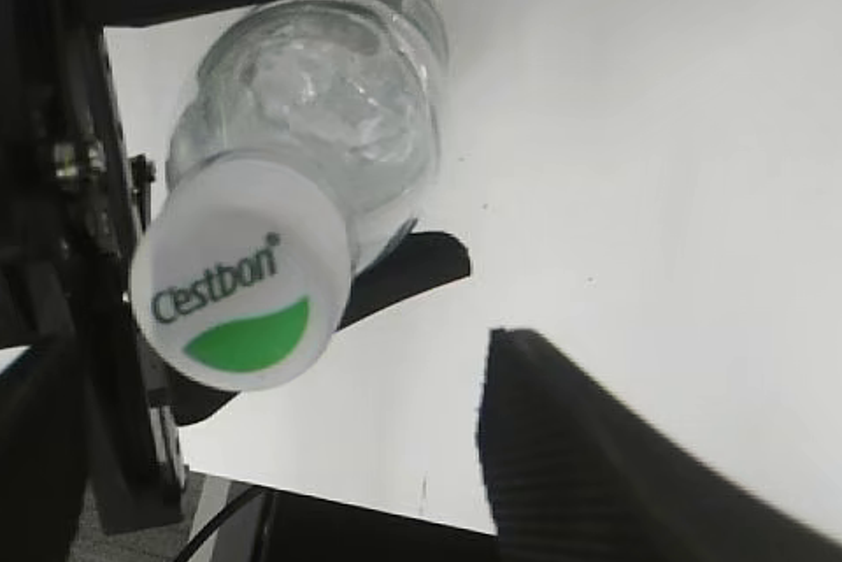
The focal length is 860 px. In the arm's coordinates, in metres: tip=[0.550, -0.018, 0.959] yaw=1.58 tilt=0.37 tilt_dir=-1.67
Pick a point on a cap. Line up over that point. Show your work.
Cap: pixel (241, 295)
Going straight down, the gripper lands at: (299, 372)
Error right in the picture ≈ -0.008 m
Error up in the picture ≈ 0.013 m
Picture right, in the arm's axes = (cos(yaw), sin(yaw)) = (cos(1.58), sin(1.58)) = (-0.009, 1.000)
Picture up, in the arm's axes = (-sin(yaw), cos(yaw)) = (-1.000, -0.009)
Move = error right * picture right + error up * picture up = -0.008 * (-0.009, 1.000) + 0.013 * (-1.000, -0.009) = (-0.013, -0.008) m
New position = tip + move = (0.550, -0.018) + (-0.013, -0.008) = (0.537, -0.026) m
Distance to move = sqrt((-0.013)^2 + (-0.008)^2) = 0.015 m
Lined up before moving (within 0.02 m)? 0.015 < 0.02, so yes
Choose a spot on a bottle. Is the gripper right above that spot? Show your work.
Bottle: pixel (325, 108)
Going straight down, the gripper lands at: (299, 372)
Error right in the picture ≈ -0.015 m (measured in the arm's xy plane; from this camera angle, the point appears right of the landing spot)
Error up in the picture ≈ 0.025 m
Picture right, in the arm's axes = (cos(yaw), sin(yaw)) = (cos(1.58), sin(1.58)) = (-0.009, 1.000)
Picture up, in the arm's axes = (-sin(yaw), cos(yaw)) = (-1.000, -0.009)
Move = error right * picture right + error up * picture up = -0.015 * (-0.009, 1.000) + 0.025 * (-1.000, -0.009) = (-0.025, -0.015) m
New position = tip + move = (0.550, -0.018) + (-0.025, -0.015) = (0.525, -0.033) m
Distance to move = sqrt((-0.025)^2 + (-0.015)^2) = 0.029 m
Lined up (within 0.02 m)? 0.029 >= 0.02, so no
